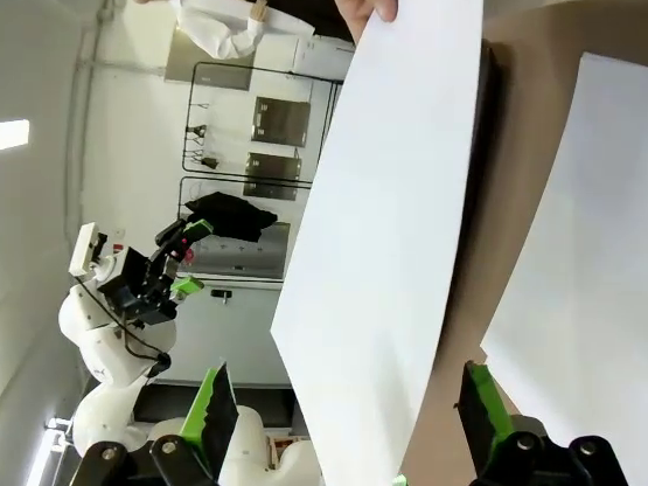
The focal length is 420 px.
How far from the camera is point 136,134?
3839mm

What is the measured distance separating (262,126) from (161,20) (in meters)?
1.508

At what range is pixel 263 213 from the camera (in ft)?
13.853

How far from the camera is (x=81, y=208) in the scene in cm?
395.5

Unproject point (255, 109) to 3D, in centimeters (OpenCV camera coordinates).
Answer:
(-68.4, -131.1, 398.3)

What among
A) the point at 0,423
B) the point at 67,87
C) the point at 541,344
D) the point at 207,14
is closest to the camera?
the point at 541,344

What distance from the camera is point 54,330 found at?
3.528 m

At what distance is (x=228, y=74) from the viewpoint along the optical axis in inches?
149.81

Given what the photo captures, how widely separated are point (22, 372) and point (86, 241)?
11.037 ft

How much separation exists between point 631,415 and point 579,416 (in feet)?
0.167

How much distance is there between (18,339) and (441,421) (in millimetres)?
3555

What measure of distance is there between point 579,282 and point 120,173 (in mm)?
4362

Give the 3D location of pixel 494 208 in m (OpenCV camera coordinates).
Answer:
(0.170, -0.035, 0.398)

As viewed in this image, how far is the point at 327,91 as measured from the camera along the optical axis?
13.239ft

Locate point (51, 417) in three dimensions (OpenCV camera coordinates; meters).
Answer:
(-2.695, 1.694, 3.293)

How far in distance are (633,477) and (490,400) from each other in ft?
0.709

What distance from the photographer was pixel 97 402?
70.8cm

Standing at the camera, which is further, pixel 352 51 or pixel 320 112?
pixel 320 112

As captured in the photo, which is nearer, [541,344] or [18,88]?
[541,344]

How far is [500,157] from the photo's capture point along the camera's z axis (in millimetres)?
392

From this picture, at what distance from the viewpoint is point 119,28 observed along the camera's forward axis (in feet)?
11.346

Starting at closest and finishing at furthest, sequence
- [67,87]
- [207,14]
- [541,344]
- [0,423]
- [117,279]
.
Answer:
[541,344] < [117,279] < [207,14] < [0,423] < [67,87]
